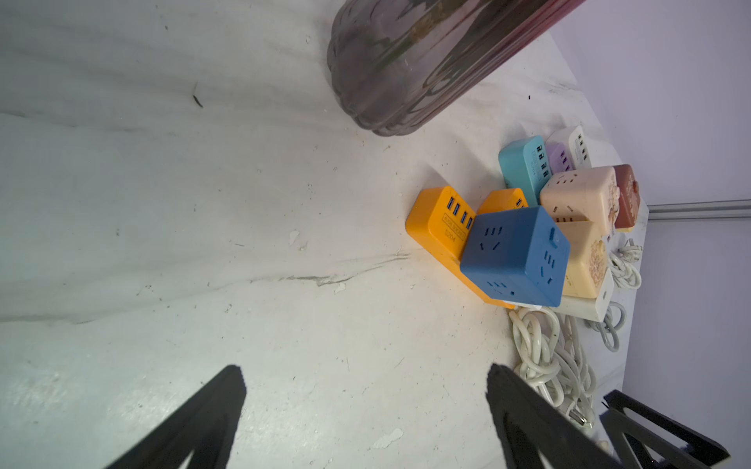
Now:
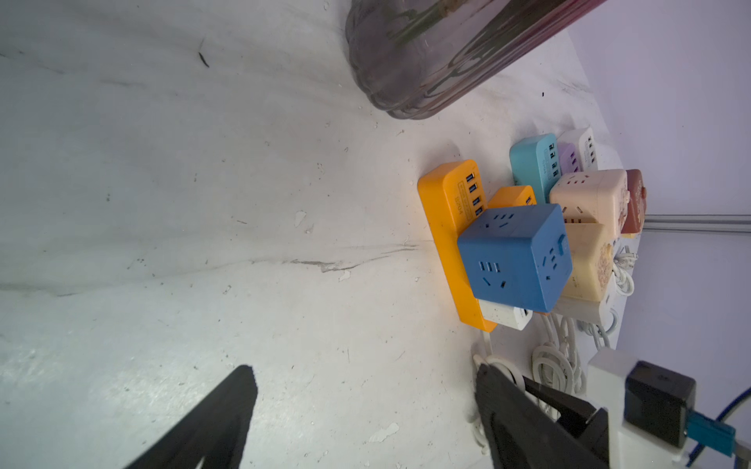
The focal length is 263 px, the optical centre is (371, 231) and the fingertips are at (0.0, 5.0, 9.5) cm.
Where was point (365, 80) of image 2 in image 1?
[348, 104]
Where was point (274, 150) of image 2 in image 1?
[266, 176]
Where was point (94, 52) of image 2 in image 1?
[99, 105]
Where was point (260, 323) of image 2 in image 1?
[261, 338]
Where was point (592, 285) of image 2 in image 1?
[586, 283]
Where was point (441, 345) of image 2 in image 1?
[441, 350]
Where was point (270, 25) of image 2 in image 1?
[257, 63]
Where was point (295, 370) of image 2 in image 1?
[297, 381]
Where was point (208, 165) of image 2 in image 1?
[205, 196]
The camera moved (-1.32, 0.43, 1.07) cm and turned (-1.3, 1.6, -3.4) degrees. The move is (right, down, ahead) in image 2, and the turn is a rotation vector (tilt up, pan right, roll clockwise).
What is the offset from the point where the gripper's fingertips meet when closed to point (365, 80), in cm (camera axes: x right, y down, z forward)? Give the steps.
Same point in image 1: (348, 104)
Lens distortion: small
With the camera's turn undone = (348, 104) rotated by (1.3, -1.6, 3.4) degrees = (348, 95)
Shift in x = 348 − 365 = -17 px
Pixels from centre = 348 − 371 = -23 px
Depth = (focal length × move right − pixels from centre × move ahead) ÷ shift = (263 × (-1.32) − (-23) × 1.07) ÷ (-17) = (-347.16 − (-24.61)) ÷ (-17) = -322.55 ÷ (-17) = 19.0 cm
Right of the camera ≈ -0.4 cm
Down from the camera ≈ -10.2 cm
Offset = (right, down, depth) − fingertips = (-0.4, -10.2, 19.0) − (0.0, 5.0, 9.5) = (-0.4, -15.2, 9.5) cm
Between the fingers? no
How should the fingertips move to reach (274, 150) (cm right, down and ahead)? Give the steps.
Same point in image 1: (266, 176)
Lens distortion: small
With the camera's turn undone = (266, 176) rotated by (1.3, -1.6, 3.4) degrees = (261, 163)
Shift in x = 261 − 274 = -13 px
Pixels from centre = 261 − 371 = -110 px
Depth = (focal length × move right − pixels from centre × move ahead) ÷ shift = (263 × (-1.32) − (-110) × 1.07) ÷ (-13) = (-347.16 − (-117.7)) ÷ (-13) = -229.46 ÷ (-13) = 17.7 cm
Right of the camera ≈ -6.5 cm
Down from the camera ≈ -5.1 cm
Offset = (right, down, depth) − fingertips = (-6.5, -5.1, 17.7) − (0.0, 5.0, 9.5) = (-6.5, -10.1, 8.2) cm
Between the fingers? no
